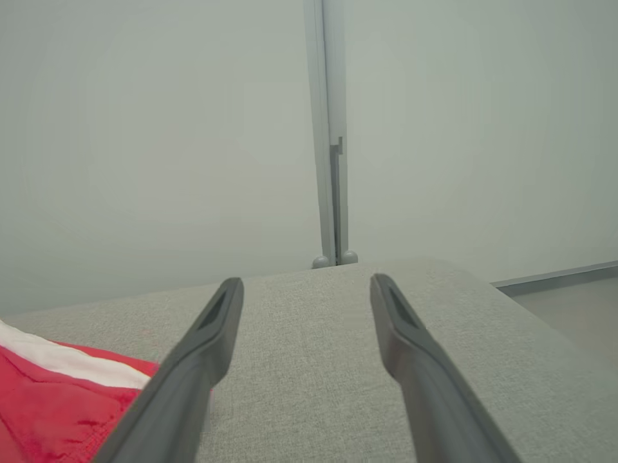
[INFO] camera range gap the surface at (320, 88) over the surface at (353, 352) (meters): 0.317
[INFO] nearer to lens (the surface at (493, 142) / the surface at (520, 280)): surface at (493, 142)
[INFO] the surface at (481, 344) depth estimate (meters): 0.288
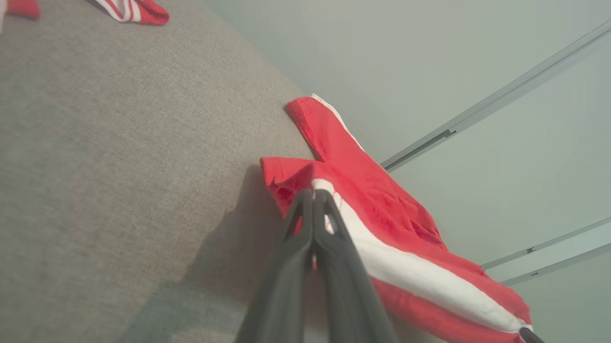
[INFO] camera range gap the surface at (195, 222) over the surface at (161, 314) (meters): 0.032
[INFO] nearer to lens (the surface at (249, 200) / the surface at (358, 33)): surface at (249, 200)
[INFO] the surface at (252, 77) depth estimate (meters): 0.310
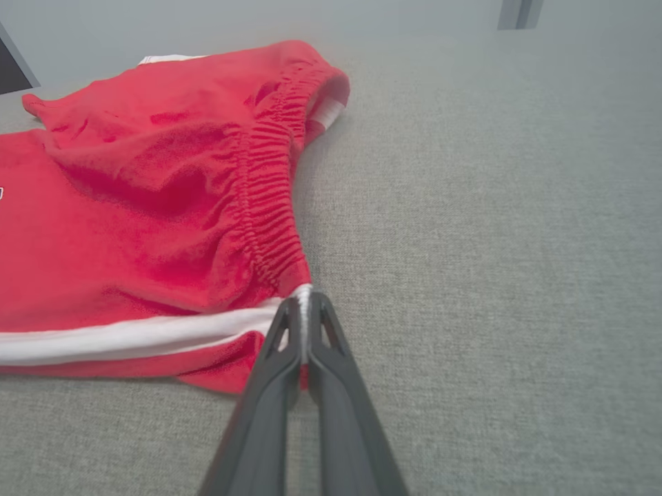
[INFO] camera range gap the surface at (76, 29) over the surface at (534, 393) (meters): 0.486
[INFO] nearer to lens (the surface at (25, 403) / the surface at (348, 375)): surface at (348, 375)
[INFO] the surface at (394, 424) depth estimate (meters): 0.111
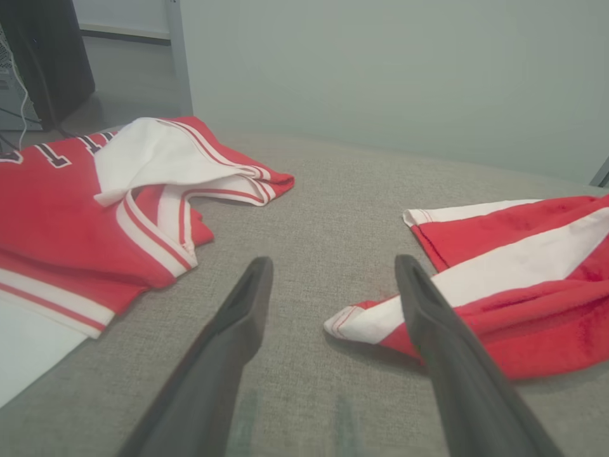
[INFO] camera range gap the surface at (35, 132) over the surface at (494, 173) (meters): 0.745
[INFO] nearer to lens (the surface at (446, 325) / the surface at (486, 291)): surface at (446, 325)
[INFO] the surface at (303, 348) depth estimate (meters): 0.182
